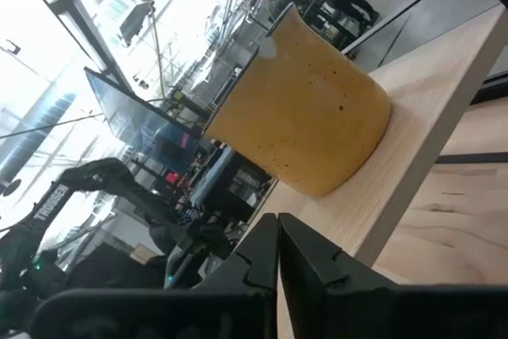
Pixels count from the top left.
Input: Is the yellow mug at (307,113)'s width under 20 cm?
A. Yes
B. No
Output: A
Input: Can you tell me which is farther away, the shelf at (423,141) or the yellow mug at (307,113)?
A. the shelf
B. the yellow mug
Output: B
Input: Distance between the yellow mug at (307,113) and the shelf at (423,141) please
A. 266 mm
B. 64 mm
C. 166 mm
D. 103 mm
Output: B
